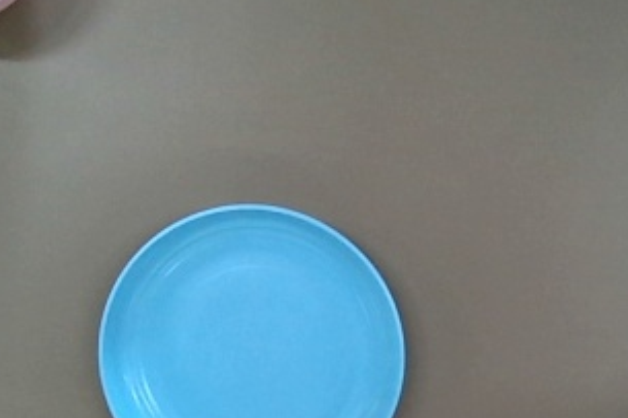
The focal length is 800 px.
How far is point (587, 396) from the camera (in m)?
0.550
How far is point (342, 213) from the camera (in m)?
0.532
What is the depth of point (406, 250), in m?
0.536
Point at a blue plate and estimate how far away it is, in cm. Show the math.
Position in the image: (254, 357)
Opposite edges: (99, 355), (404, 355)
Apparent span = 404 − 99 = 305 px
True span ≈ 20.2 cm
Distance from the camera = focal length × true span ÷ apparent span = 800 × 20.2 ÷ 305 = 53.0 cm
